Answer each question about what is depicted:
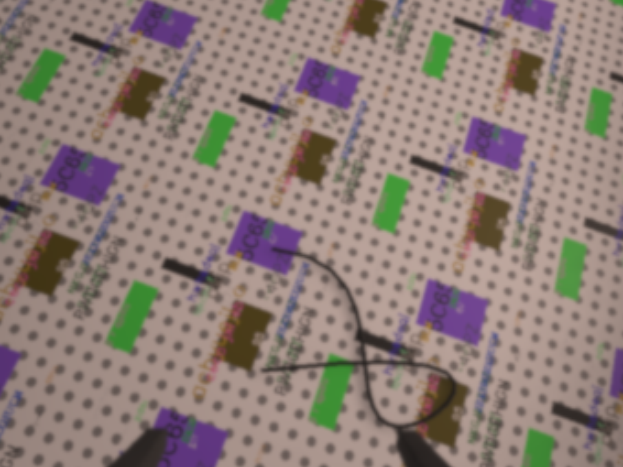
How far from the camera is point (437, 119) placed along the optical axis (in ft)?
1.524

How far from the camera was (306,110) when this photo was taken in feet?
1.480

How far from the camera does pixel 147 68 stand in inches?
17.48

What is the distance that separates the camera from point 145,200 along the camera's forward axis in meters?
0.409

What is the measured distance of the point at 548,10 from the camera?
51.8 cm

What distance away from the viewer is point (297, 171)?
43.3cm

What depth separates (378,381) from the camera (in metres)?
0.391

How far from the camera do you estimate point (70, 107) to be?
424mm

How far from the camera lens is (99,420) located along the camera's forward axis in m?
0.359
